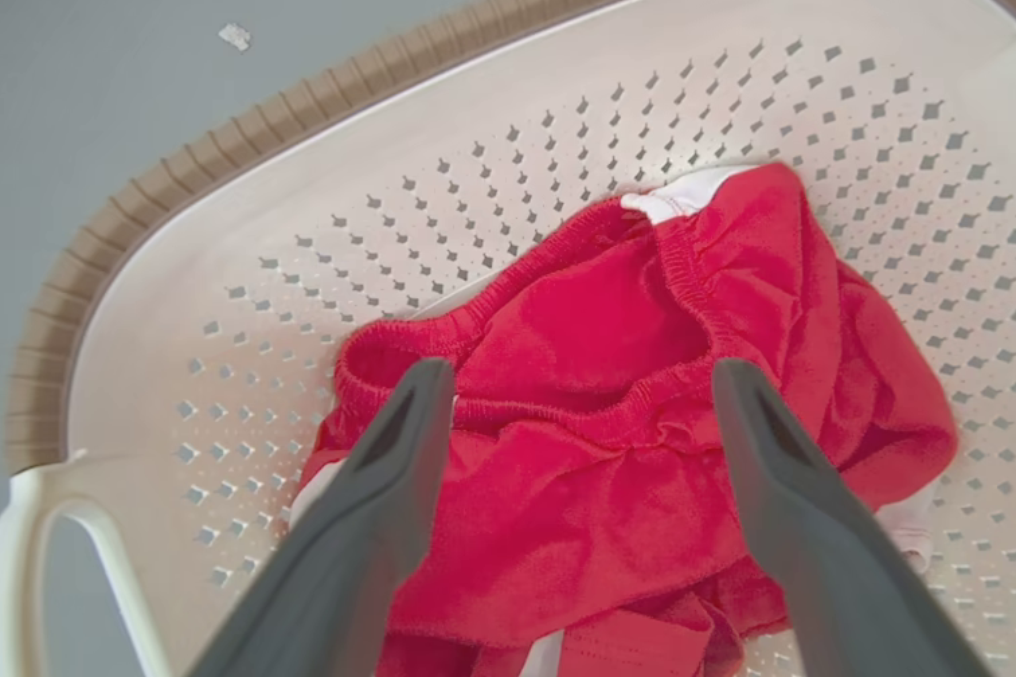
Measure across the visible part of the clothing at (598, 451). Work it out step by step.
Real size ≈ 17.4 cm
Endpoints: (482, 290), (741, 648)
Size in the image = √((741 - 482)² + (648 - 290)²) = 442 px
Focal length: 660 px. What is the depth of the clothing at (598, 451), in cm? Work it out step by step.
Distance = focal length × real size / size in the image = 660 × 17.4 / 442 = 26.0 cm
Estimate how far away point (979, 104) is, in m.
0.198
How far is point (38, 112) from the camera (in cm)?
31.7
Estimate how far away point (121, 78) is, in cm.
32.3
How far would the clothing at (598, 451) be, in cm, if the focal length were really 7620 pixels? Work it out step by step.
Distance = focal length × real size / size in the image = 7620 × 17.4 / 442 = 300.0 cm
